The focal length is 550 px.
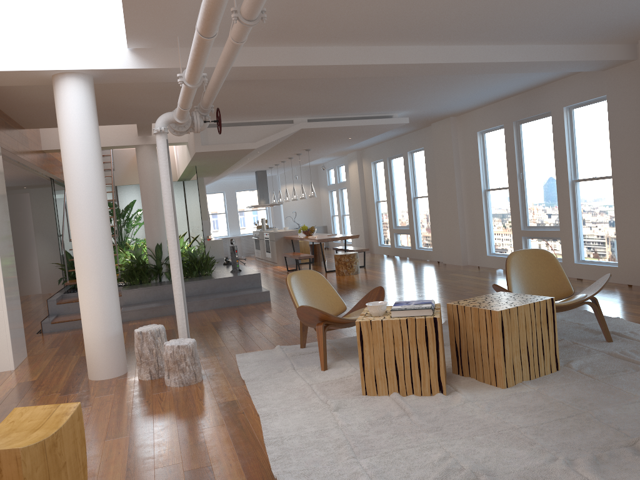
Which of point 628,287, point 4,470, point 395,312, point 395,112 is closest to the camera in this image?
point 4,470

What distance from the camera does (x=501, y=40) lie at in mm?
5591

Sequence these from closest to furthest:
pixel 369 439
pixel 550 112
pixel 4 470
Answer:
1. pixel 4 470
2. pixel 369 439
3. pixel 550 112

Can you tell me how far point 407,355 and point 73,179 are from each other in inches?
123

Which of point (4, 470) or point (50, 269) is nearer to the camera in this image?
point (4, 470)

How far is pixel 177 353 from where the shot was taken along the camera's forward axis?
435 centimetres

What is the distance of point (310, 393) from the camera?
383 cm

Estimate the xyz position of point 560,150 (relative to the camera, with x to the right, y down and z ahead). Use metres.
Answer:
(3.31, -1.23, 7.62)

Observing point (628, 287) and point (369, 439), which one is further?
point (628, 287)

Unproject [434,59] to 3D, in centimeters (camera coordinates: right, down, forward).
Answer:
(114, -181, 556)

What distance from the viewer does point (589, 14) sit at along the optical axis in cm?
501

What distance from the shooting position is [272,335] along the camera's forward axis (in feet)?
19.3

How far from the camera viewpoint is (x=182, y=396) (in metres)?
4.11

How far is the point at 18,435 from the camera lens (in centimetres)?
253

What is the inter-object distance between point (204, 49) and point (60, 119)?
228 centimetres

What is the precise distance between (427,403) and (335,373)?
0.99 metres

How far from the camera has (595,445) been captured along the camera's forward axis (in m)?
2.71

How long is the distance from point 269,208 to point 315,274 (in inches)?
528

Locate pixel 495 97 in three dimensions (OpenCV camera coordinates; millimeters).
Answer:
(2656, -2156, 8367)

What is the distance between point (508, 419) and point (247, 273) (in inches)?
245

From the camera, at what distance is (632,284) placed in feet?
22.0

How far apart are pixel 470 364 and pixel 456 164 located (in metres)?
6.75

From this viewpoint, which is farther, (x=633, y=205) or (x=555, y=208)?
(x=555, y=208)
